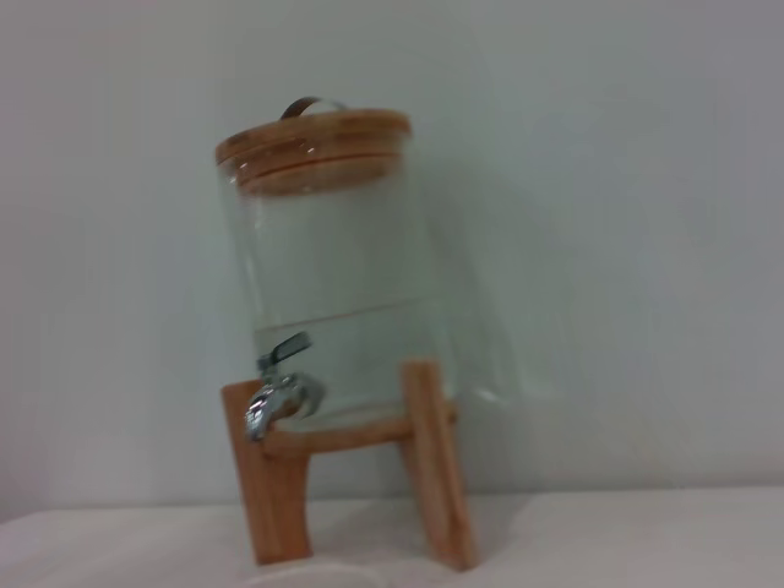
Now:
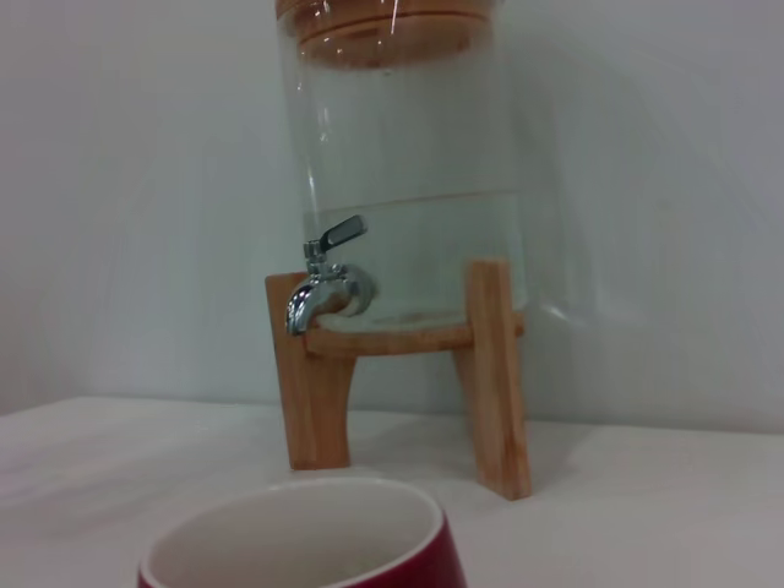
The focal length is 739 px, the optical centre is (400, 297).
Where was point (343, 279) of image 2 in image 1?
[294, 386]
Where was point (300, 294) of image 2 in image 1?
[256, 404]
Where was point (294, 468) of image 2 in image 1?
[259, 563]
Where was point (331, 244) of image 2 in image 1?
[281, 357]
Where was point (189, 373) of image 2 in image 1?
[148, 481]
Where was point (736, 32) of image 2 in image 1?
[607, 147]
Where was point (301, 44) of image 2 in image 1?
[240, 186]
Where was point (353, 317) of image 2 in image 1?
[305, 419]
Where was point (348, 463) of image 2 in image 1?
[311, 553]
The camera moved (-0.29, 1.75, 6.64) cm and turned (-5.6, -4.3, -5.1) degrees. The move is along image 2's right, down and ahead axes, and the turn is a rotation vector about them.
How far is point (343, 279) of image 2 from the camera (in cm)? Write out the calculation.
Match in image 1: (294, 386)
Lens distortion: small
With the camera's turn undone = (294, 386) rotated by (5.6, 4.3, 5.1) degrees = (346, 306)
Parallax in y = 306 - 279 = 27 px
Pixels from centre = 306 - 297 = 9 px
Depth = (focal length * move down - pixels from centre * move ahead) / parallax = (739 * 1.75 - 9 * 6.64) / 27 = (1293.25 - 59.76) / 27 = 1233.49 / 27 = 45.7 cm
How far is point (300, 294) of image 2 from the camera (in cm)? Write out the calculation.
Match in image 1: (256, 404)
Lens distortion: small
With the camera's turn undone = (256, 404) rotated by (5.6, 4.3, 5.1) degrees = (308, 320)
Parallax in y = 320 - 294 = 26 px
Pixels from centre = 320 - 297 = 23 px
Depth = (focal length * move down - pixels from centre * move ahead) / parallax = (739 * 1.75 - 23 * 6.64) / 26 = (1293.25 - 152.72) / 26 = 1140.53 / 26 = 43.9 cm
